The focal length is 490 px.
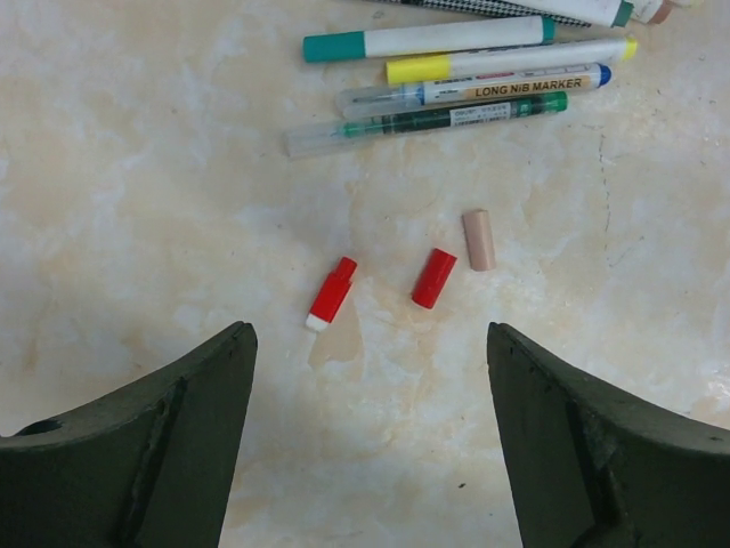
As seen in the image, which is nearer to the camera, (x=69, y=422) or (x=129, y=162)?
(x=69, y=422)

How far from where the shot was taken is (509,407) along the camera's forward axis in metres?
0.124

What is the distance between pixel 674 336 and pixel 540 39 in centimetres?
16.9

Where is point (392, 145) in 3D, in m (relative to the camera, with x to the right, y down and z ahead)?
(0.014, -0.066, 0.254)

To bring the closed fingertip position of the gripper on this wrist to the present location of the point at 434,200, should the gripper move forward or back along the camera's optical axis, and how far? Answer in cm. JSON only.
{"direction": "forward", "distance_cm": 10.7}

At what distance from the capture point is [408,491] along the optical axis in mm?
273

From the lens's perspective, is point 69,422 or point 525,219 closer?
point 69,422

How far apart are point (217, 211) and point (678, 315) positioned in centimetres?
25.0

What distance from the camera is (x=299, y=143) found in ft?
0.817

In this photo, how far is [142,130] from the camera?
257mm

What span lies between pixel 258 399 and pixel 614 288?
0.200 meters

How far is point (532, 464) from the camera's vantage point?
10.7 cm

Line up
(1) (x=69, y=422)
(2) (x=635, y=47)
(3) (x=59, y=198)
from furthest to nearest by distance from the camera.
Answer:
(3) (x=59, y=198)
(2) (x=635, y=47)
(1) (x=69, y=422)

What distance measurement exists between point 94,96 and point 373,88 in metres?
0.146

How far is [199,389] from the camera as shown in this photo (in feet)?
0.334

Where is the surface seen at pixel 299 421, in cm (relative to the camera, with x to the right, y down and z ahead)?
(-3.6, 8.1, 27.0)

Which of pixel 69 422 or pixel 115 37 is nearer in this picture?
pixel 69 422

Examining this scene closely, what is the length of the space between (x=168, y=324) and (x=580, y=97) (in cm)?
24.7

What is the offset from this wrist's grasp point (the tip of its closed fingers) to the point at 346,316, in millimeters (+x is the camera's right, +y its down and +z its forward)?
(-11, 4, 114)

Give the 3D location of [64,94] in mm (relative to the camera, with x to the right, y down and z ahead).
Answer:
(-157, -94, 256)

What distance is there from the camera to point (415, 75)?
9.50 inches

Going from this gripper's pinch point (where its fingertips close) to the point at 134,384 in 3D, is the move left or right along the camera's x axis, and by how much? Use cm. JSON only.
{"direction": "left", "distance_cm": 4.6}

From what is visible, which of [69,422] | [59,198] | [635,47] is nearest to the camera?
[69,422]

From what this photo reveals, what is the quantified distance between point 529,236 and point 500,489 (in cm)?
14.0

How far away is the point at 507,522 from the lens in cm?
27.4

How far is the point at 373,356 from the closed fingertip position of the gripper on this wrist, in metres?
0.119

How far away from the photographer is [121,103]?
25.6 cm
